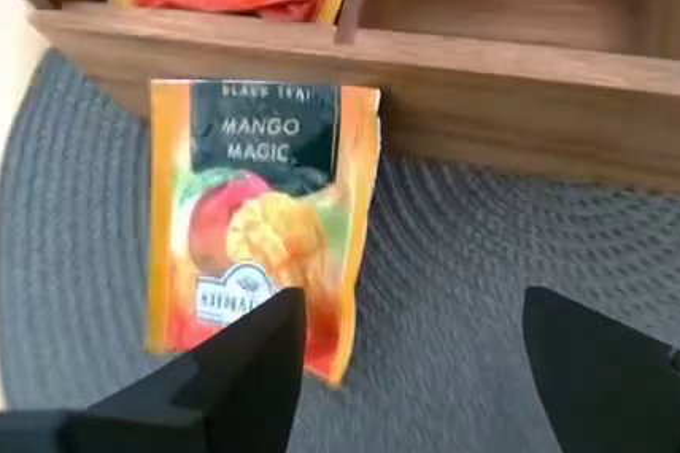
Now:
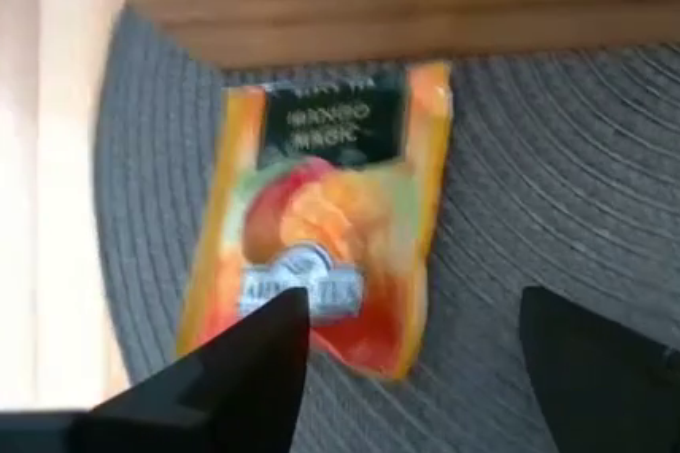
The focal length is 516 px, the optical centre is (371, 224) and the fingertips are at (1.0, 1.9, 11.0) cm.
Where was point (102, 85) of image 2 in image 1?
[20, 107]
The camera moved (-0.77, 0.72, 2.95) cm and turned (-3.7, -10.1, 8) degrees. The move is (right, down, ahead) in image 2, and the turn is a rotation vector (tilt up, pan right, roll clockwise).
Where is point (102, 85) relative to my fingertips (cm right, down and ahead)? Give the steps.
Match in image 1: (20, 107)
Lens distortion: small
With the camera's turn undone = (20, 107) rotated by (3.7, 10.1, -8) degrees = (123, 125)
Parallax in y = 125 − 85 = 40 px
Pixels from centre = 125 − 224 = -99 px
Depth = (focal length × move down − pixels from centre × move ahead) ÷ parallax = (516 × 0.72 − (-99) × 2.95) ÷ 40 = (371.52 − (-292.05)) ÷ 40 = 663.57 ÷ 40 = 16.6 cm
Right of the camera = (x − centre x) × depth ÷ focal length = (102 − 371) × 16.6 ÷ 516 = -8.7 cm
Down from the camera = (y − centre y) × depth ÷ focal length = (85 − 224) × 16.6 ÷ 516 = -4.5 cm
Offset = (right, down, depth) − fingertips = (-8.7, -4.5, 16.6) − (1.0, 1.9, 11.0) = (-9.7, -6.4, 5.6) cm
Would closing now pinch that exact spot? no
